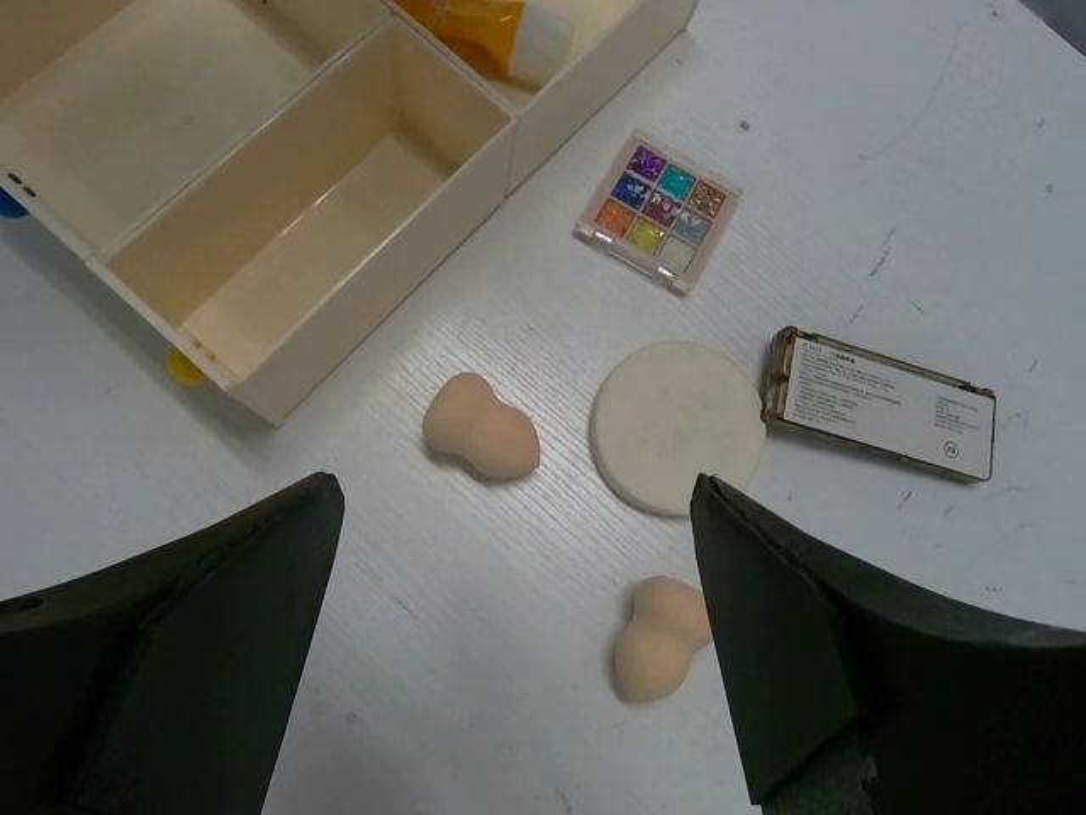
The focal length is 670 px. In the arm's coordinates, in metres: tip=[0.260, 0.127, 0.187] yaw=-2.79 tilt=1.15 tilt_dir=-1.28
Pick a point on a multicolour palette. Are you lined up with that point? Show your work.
Multicolour palette: pixel (657, 213)
Spot straight below the gripper: (483, 545)
Gap right in the picture ≈ 0.089 m
Gap up in the picture ≈ 0.178 m
Picture right, in the arm's axes = (cos(yaw), sin(yaw)) = (cos(-2.79), sin(-2.79)) = (-0.939, -0.344)
Picture up, in the arm's axes = (-sin(yaw), cos(yaw)) = (0.344, -0.939)
Move = gap right × picture right + gap up × picture up = 0.089 × (-0.939, -0.344) + 0.178 × (0.344, -0.939) = (-0.022, -0.198) m
Target = tip + move = (0.260, 0.127) + (-0.022, -0.198) = (0.238, -0.071) m
Length of the move = √((-0.022)² + (-0.198)²) = 0.199 m
Lined up (within 0.02 m)? 0.199 ≥ 0.02, so no
